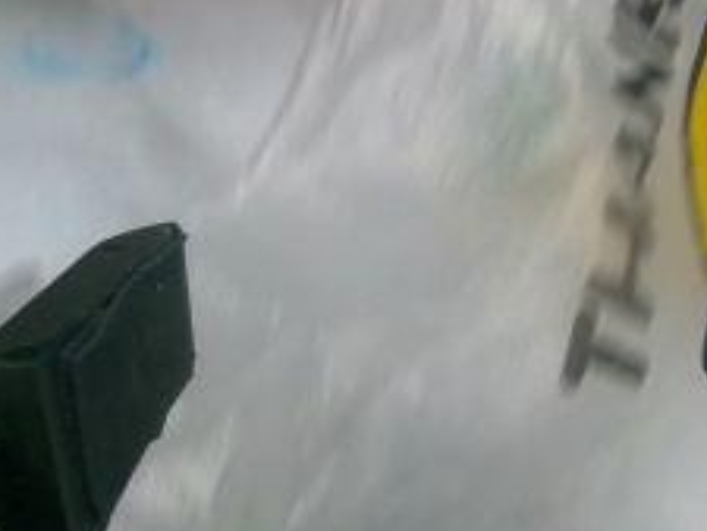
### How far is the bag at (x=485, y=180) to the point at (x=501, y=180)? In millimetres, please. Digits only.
7

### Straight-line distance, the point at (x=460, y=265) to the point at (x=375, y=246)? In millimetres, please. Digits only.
31

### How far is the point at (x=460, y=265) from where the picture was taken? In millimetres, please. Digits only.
242

